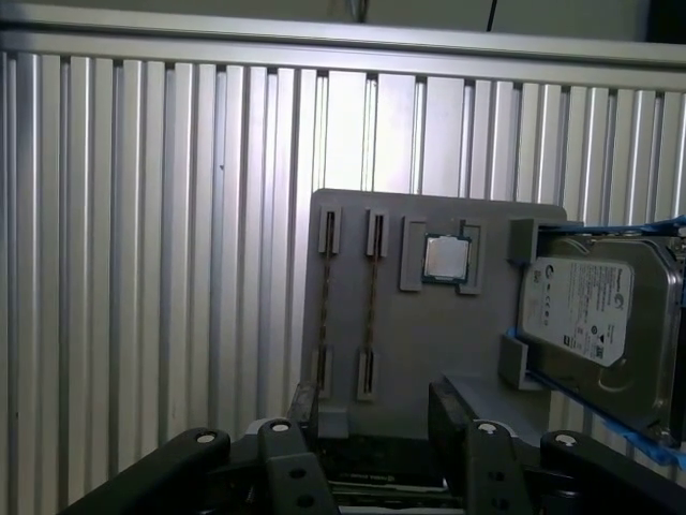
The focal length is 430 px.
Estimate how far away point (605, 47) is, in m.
0.337
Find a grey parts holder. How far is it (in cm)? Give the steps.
Pixel: (434, 329)
Edges: (306, 311), (513, 325)
Apparent size = sqrt((513 - 306)^2 + (325 - 311)^2) = 207 px
Physical size: about 16.8 cm
Distance from the camera = focal length * physical size / apparent size = 430 * 16.8 / 207 = 34.9 cm
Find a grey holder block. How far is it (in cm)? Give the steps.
Pixel: (512, 356)
Edges: (504, 334), (523, 389)
Apparent size = sqrt((523 - 504)^2 + (389 - 334)^2) = 58 px
Physical size: about 4.5 cm
Distance from the camera = focal length * physical size / apparent size = 430 * 4.5 / 58 = 33.4 cm
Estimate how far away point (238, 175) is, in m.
0.334
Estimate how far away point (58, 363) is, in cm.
33.8
